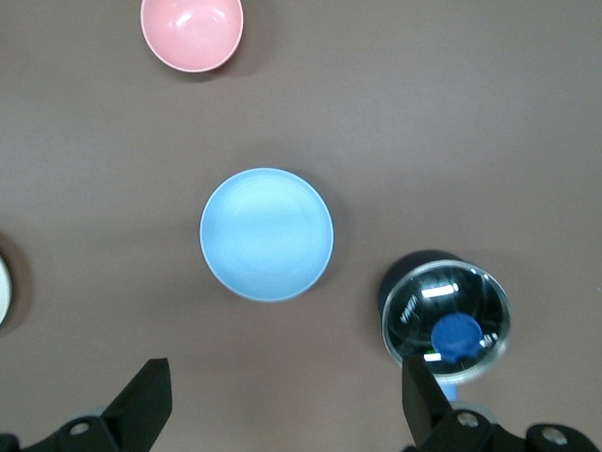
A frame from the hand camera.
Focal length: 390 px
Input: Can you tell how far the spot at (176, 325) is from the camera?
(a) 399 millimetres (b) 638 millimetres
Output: (b)
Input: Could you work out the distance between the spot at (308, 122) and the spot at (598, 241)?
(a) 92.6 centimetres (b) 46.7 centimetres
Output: (b)
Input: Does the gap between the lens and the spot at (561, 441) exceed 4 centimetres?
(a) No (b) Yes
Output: (b)
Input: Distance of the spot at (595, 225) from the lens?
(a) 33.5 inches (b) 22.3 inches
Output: (b)
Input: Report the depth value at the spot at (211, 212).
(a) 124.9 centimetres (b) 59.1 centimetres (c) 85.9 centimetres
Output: (b)
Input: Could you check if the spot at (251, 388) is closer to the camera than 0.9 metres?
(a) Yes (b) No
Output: (a)
